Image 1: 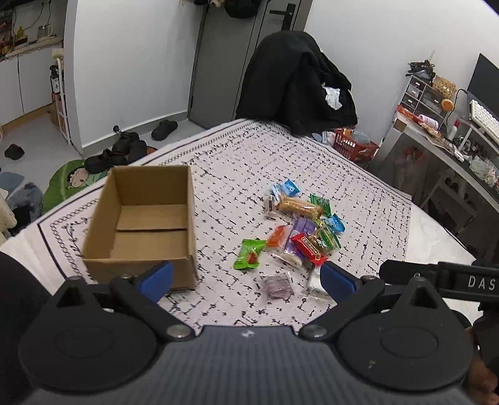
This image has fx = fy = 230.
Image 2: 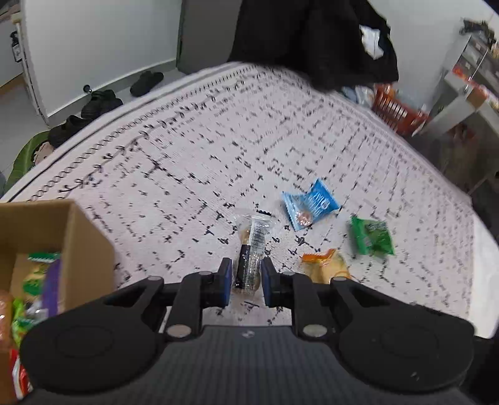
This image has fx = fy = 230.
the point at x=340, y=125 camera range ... 15 inches
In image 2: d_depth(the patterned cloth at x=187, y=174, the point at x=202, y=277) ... 6 inches
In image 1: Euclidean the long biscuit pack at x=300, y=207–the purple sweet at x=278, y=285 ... 7 inches
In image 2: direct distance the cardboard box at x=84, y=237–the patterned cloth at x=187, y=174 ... 6 inches
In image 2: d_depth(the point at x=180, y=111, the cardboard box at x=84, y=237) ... 8 inches
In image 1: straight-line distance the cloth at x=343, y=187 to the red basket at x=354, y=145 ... 9 inches
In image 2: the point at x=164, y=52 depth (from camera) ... 44 inches
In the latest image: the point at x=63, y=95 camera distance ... 30 inches
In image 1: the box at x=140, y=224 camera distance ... 15 inches
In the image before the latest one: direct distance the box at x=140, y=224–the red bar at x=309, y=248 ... 12 inches
